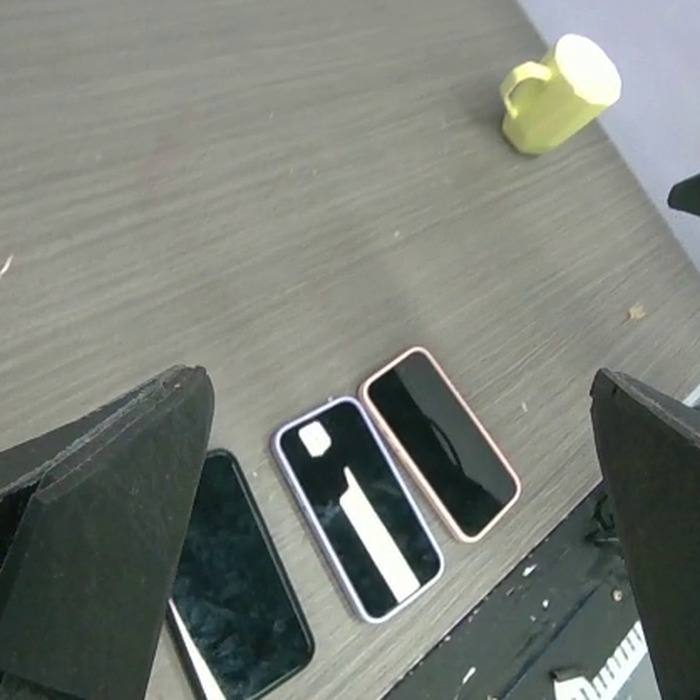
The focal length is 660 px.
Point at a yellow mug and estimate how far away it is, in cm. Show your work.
Pixel: (556, 92)
Edges: (502, 132), (606, 55)
Size in pixels = sqrt((606 - 502)^2 + (132 - 55)^2) = 129 px
True size ≈ 12.8 cm
Distance from the camera = focal length * true size / size in pixels = 660 * 12.8 / 129 = 65.5 cm
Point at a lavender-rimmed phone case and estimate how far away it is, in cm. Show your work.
Pixel: (359, 508)
Edges: (308, 412), (409, 603)
Size in pixels = sqrt((409 - 308)^2 + (603 - 412)^2) = 216 px
True size ≈ 15.2 cm
Distance from the camera = focal length * true size / size in pixels = 660 * 15.2 / 216 = 46.4 cm
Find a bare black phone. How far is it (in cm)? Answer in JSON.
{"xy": [230, 591], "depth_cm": 41.0}
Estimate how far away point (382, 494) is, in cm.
48.3
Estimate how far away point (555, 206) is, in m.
0.72
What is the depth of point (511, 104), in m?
0.67
